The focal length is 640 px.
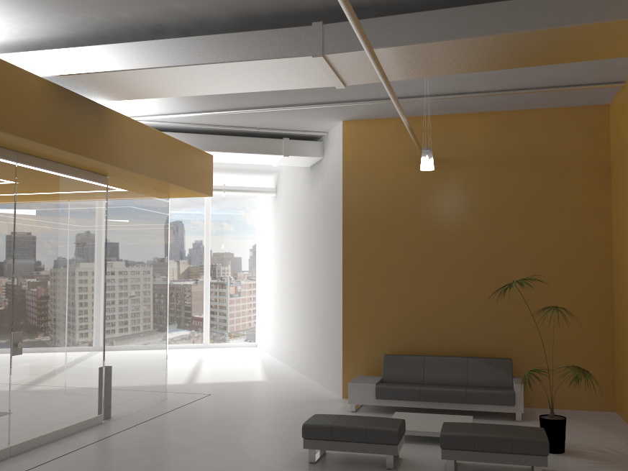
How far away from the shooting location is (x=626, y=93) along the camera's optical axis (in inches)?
326

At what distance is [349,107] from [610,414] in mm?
5826

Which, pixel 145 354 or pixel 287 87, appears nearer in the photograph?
pixel 287 87

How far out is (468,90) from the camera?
8780 mm

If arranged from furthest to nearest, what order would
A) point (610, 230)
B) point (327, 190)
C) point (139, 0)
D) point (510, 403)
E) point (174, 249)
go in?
point (174, 249), point (327, 190), point (610, 230), point (510, 403), point (139, 0)

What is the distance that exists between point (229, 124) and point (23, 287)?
478 cm

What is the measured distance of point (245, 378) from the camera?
12204mm

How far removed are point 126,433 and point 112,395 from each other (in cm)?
93

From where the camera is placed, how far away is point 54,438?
7456 mm

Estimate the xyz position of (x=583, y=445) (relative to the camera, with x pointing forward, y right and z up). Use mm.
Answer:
(7278, 3103, -2416)

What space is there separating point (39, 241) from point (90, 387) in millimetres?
2106

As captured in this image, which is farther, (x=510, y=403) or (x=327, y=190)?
(x=327, y=190)

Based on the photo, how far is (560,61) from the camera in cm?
634

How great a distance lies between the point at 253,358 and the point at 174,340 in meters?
3.14

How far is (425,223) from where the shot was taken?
1002cm

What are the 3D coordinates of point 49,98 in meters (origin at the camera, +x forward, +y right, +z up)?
(6.76, -2.78, 1.44)

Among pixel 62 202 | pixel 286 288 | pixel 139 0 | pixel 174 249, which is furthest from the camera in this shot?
pixel 174 249

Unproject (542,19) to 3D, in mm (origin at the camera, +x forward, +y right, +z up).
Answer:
(5530, 1974, 1861)

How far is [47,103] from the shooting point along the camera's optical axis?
673 cm

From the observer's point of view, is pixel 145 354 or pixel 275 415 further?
pixel 145 354

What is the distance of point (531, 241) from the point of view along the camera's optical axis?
9590 mm

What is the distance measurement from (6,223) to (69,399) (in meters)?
2.34

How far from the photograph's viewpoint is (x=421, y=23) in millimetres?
5805
